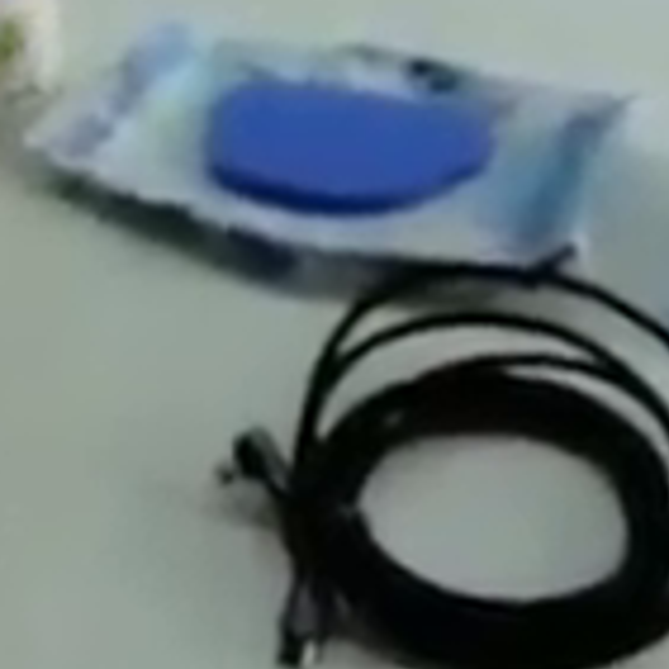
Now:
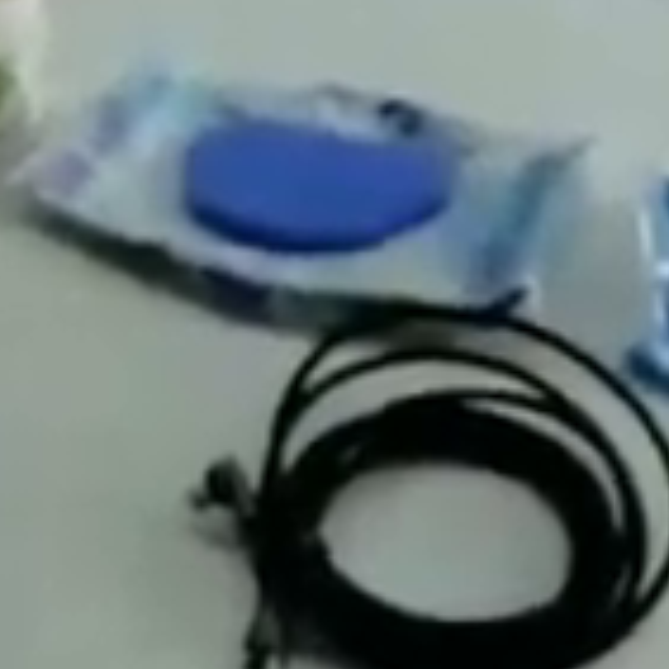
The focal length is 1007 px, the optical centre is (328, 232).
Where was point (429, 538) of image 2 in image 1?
[476, 512]
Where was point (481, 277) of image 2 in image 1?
[525, 236]
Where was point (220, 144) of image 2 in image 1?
[245, 104]
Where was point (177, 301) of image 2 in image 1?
[202, 265]
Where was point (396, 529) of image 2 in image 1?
[440, 502]
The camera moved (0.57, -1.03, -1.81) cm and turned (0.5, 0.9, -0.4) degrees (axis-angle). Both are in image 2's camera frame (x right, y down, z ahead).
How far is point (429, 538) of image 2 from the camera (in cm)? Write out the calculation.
Same point in image 1: (476, 512)
Lens distortion: too large to triangulate
Estimated depth: about 27.0 cm
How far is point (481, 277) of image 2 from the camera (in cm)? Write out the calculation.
Same point in image 1: (525, 236)
Lens distortion: small
Corrected for the turn = (525, 236) rotated by (-0.5, -0.9, 0.4) degrees = (509, 246)
Disparity in y = 246 - 277 = -31 px
Pixels from centre = 246 - 232 = 14 px
Depth = (focal length * move down - pixels from centre * move ahead) / disparity = (1007 * (-1.03) - 14 * (-1.81)) / (-31) = (-1037.21 - (-25.34)) / (-31) = -1011.87 / (-31) = 32.6 cm
